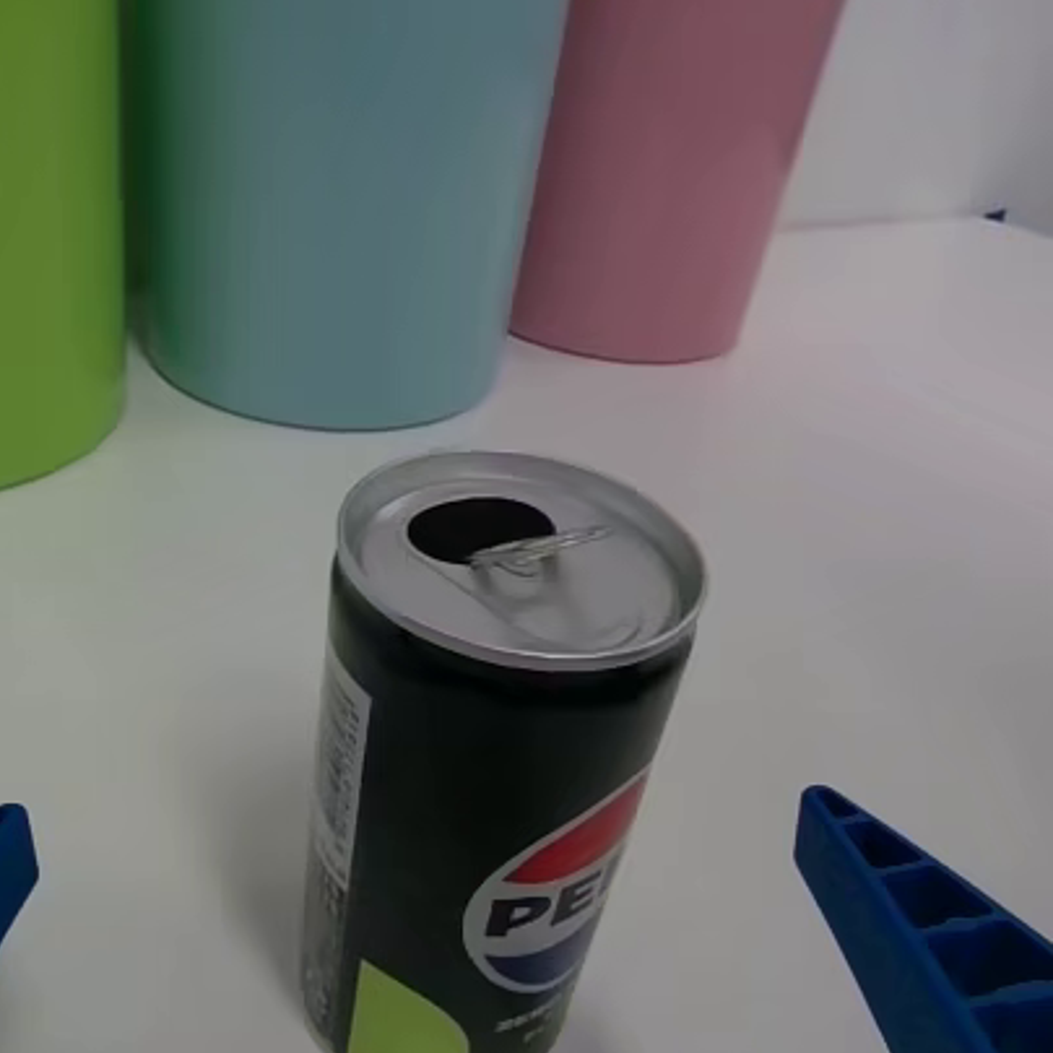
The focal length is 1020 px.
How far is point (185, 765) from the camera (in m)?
0.239
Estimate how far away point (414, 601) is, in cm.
13.2
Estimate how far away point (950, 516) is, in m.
0.385
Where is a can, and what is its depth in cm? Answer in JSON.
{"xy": [500, 685], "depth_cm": 12.6}
